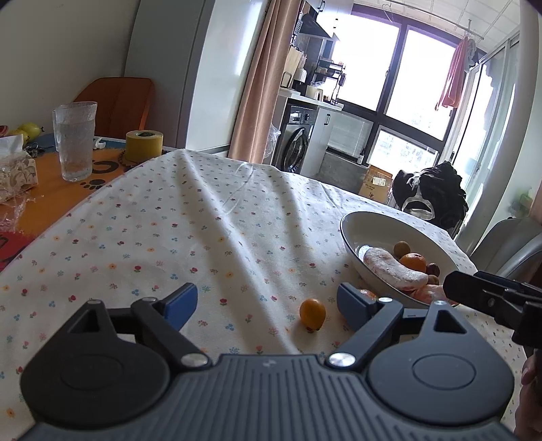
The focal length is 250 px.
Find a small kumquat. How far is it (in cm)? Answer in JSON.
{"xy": [312, 314], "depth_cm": 20.7}
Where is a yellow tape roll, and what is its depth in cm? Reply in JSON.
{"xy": [144, 144], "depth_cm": 42.8}
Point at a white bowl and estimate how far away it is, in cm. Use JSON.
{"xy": [359, 230], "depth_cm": 35.4}
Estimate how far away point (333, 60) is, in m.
2.394
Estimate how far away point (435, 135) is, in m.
2.139
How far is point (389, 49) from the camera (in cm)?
202.8
